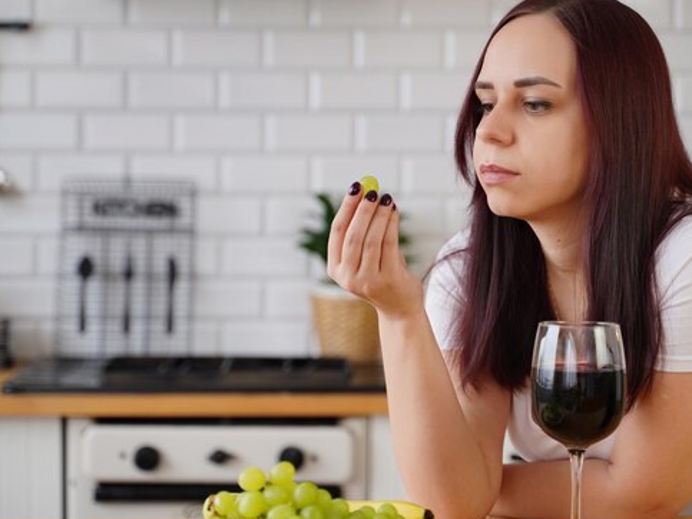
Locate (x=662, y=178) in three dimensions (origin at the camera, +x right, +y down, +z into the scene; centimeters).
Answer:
(44, -11, 158)

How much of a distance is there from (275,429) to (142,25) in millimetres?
1208

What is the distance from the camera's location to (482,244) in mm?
1696

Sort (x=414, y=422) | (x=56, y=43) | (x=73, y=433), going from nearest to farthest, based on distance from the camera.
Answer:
(x=414, y=422), (x=73, y=433), (x=56, y=43)

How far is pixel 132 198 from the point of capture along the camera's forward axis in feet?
10.1

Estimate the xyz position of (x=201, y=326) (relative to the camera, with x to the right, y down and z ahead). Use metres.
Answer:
(-0.40, 0.18, 3.10)

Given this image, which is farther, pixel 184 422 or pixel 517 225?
pixel 184 422

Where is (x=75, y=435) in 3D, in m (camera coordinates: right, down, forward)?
(-0.60, 0.39, 2.52)

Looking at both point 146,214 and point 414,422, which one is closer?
point 414,422

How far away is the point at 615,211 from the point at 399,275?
401 mm

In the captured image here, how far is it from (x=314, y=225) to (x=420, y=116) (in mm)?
410

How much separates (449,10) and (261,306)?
0.94m

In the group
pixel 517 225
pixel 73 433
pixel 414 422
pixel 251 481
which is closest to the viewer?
pixel 251 481

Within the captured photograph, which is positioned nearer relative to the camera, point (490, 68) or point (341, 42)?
point (490, 68)

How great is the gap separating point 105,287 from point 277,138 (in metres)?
0.62

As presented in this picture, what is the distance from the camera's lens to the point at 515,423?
5.52 feet

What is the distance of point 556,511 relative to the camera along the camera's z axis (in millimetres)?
1389

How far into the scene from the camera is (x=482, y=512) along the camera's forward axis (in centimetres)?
139

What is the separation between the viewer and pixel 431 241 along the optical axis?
3.09 m

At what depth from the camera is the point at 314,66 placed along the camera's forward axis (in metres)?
3.05

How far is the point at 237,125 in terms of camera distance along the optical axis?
306 centimetres

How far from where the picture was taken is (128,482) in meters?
2.51

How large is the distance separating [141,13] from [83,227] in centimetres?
59
